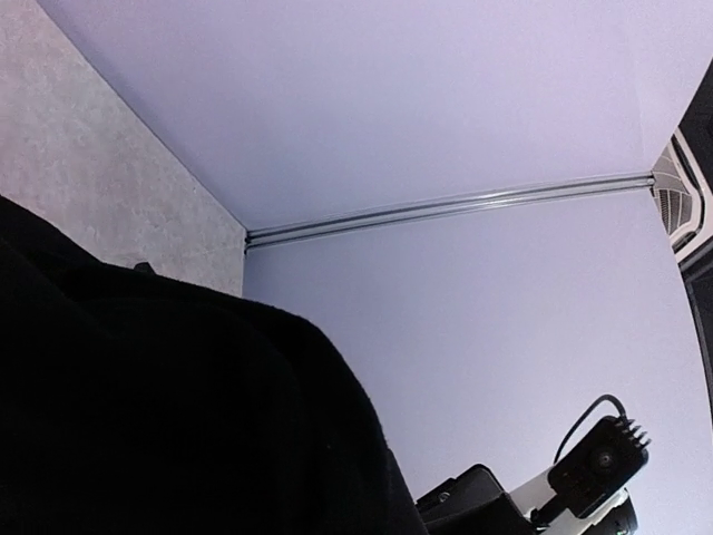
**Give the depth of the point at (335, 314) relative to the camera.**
Roughly 77.8 centimetres

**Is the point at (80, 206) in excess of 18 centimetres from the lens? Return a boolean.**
True

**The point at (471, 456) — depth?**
Roughly 61.5 centimetres

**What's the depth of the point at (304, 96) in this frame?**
Roughly 52.2 centimetres

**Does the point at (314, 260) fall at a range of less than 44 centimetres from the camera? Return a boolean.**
False

